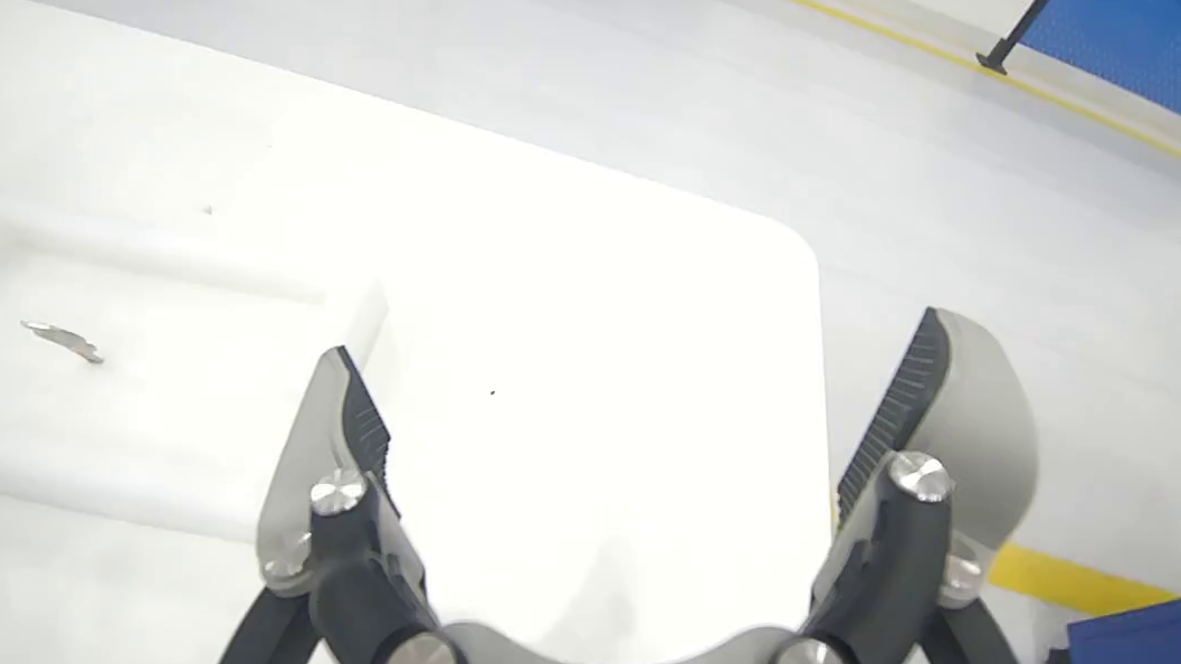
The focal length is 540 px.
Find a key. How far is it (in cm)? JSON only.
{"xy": [63, 340], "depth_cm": 28.8}
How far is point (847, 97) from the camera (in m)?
2.13
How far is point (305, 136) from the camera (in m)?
0.46
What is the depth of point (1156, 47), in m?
2.31
